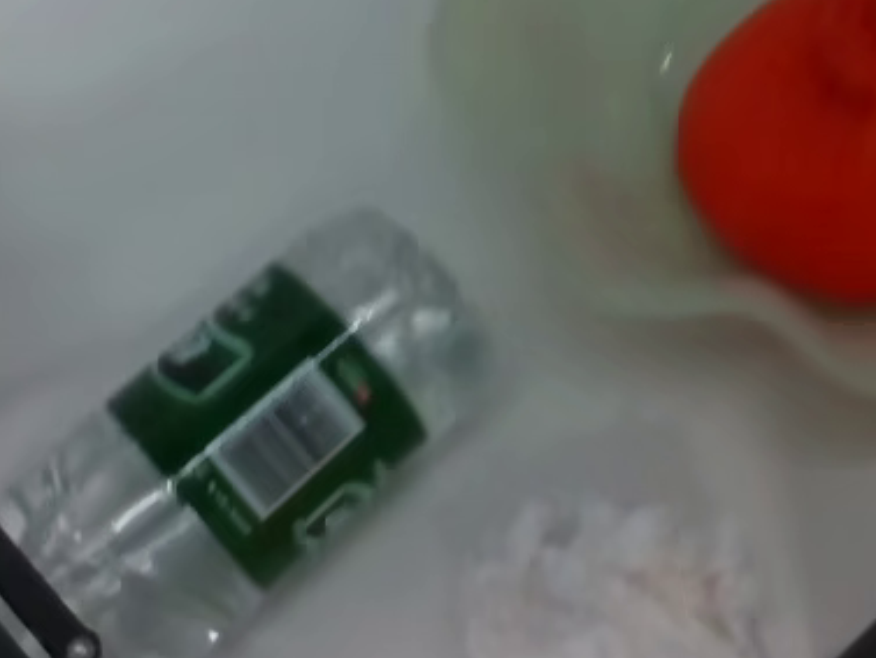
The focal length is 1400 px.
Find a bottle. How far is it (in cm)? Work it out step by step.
Pixel: (238, 449)
Opposite edges: (156, 361), (321, 543)
Apparent size = √((321 - 156)² + (543 - 361)²) = 246 px
Real size ≈ 5.6 cm
Distance from the camera = focal length · real size / apparent size = 1400 · 5.6 / 246 = 31.9 cm
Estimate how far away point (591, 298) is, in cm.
38.2
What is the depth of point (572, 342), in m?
0.376
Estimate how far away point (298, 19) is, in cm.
44.0
